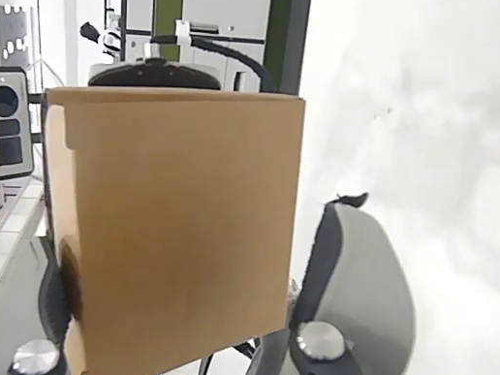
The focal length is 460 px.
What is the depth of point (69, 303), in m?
0.125
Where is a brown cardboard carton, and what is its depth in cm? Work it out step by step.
Location: (174, 192)
Opposite edges: (174, 90), (174, 366)
Span in the image = 366 - 90 = 276 px
Actual span ≈ 7.9 cm
Depth = focal length × actual span / span in the image = 460 × 7.9 / 276 = 13.2 cm
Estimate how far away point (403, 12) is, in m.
0.349
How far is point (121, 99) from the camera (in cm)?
11.2
